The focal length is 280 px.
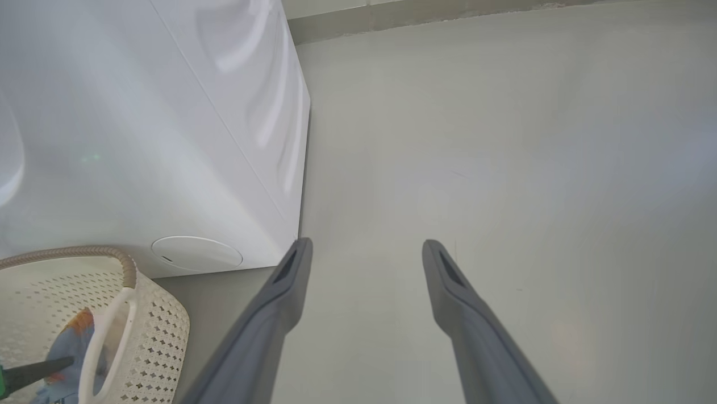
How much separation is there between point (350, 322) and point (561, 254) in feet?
0.977

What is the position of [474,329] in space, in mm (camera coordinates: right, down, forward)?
(28, 31, 66)

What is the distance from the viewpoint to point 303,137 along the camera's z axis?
1.762 ft

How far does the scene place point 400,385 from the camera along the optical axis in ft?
1.028

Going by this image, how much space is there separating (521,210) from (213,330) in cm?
48.3

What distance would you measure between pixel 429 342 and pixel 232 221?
273 millimetres

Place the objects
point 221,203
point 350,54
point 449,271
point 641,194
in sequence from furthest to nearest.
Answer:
point 350,54 > point 641,194 > point 221,203 > point 449,271

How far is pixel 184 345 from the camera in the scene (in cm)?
36.0

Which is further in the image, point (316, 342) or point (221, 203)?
point (316, 342)

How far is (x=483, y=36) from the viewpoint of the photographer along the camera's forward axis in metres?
0.726

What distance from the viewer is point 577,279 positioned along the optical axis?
0.349m

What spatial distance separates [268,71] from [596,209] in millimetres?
511

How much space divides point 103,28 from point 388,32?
0.810 metres

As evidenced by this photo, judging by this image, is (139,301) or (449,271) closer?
(449,271)

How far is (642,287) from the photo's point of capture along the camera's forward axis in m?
0.328

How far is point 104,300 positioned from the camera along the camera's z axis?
414 mm

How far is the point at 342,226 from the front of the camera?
45.4 cm

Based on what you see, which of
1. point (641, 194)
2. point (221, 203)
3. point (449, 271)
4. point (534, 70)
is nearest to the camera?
point (449, 271)

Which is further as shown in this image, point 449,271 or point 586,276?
point 586,276

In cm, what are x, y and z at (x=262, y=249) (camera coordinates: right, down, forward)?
(-12.8, 6.4, 37.2)

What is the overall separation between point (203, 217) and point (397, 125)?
40.8cm

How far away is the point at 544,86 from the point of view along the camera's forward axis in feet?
1.891

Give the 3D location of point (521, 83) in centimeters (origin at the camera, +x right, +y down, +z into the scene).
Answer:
(35.4, -25.6, 59.2)
